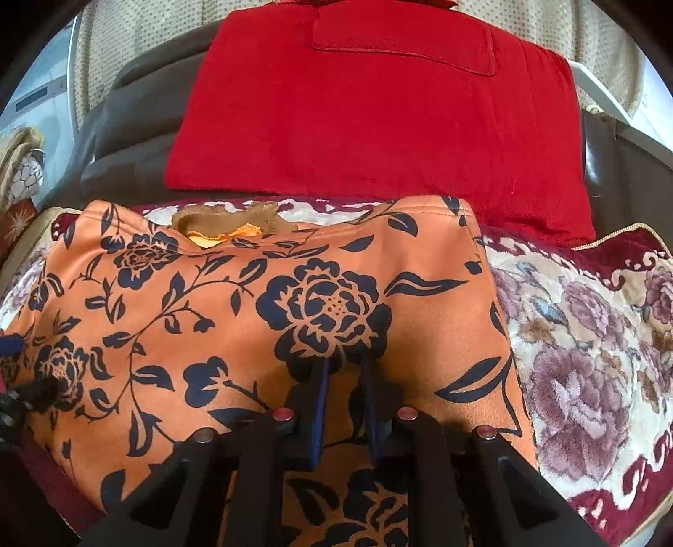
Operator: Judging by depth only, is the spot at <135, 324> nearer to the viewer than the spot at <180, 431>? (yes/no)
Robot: No.
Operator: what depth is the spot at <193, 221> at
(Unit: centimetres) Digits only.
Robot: 25.2
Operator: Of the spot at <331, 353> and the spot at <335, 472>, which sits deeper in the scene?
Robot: spot at <331, 353>
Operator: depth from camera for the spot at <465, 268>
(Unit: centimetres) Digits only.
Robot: 13.7
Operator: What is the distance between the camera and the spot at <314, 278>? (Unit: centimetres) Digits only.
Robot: 15.5
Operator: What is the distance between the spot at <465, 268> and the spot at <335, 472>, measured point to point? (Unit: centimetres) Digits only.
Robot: 12.5
